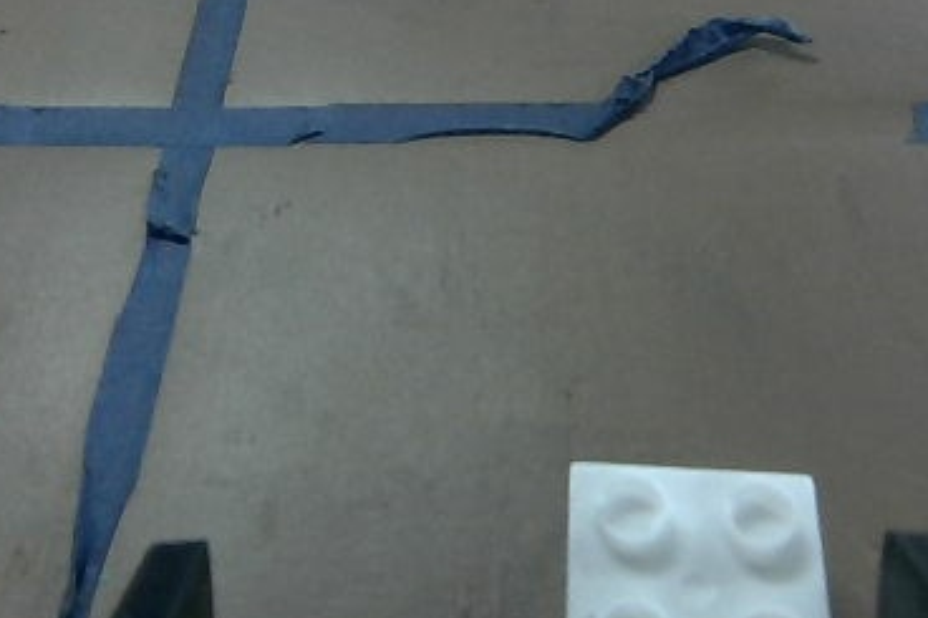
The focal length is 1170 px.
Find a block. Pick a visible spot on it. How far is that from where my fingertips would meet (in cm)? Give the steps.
Where the fingertips would meet: pixel (540, 573), depth ~ 16.0 cm
Block: pixel (697, 604), depth ~ 14.3 cm
Forward = object depth - fingertip depth = 14.3 - 16.0 = -1.7 cm
Right of the fingertips ~ 1.8 cm
Down from the fingertips ~ -0.2 cm
Total distance = sqrt(forward**2 + right**2 + down**2) = sqrt((-1.7)**2 + 1.8**2 + (-0.2)**2) = 2.5 cm
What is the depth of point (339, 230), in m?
0.208
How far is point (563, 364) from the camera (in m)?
0.189
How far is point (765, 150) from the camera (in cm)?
21.5
